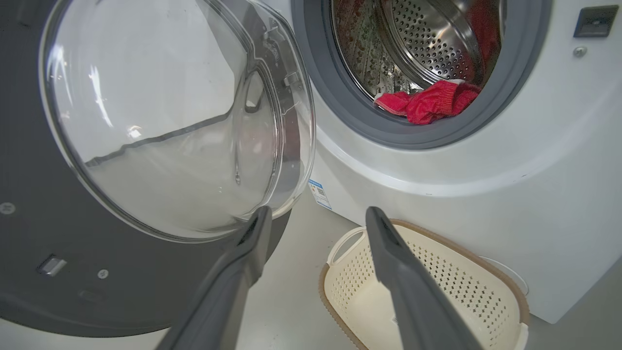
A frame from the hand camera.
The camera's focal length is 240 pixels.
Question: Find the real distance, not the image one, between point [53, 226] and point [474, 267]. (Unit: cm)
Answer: approx. 52.8 cm

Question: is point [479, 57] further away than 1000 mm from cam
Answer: no

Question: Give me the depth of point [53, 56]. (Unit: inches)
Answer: approx. 5.9 in

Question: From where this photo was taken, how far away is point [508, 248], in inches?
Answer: approx. 13.9 in

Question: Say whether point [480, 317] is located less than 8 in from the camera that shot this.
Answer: no

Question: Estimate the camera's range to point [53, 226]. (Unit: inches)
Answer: approx. 6.1 in

